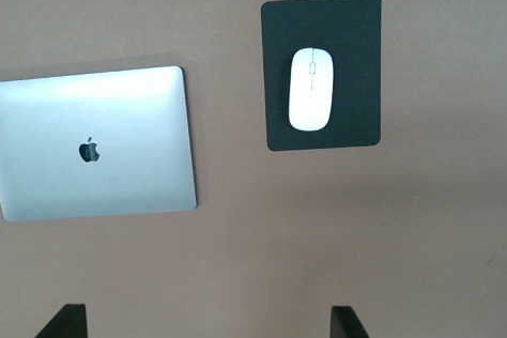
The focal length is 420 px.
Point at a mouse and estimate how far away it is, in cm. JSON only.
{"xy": [310, 96], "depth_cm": 57.0}
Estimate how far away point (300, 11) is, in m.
0.569
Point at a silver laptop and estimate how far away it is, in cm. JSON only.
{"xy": [89, 144], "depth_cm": 61.5}
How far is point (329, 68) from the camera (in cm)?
56.7
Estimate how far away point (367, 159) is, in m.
0.611
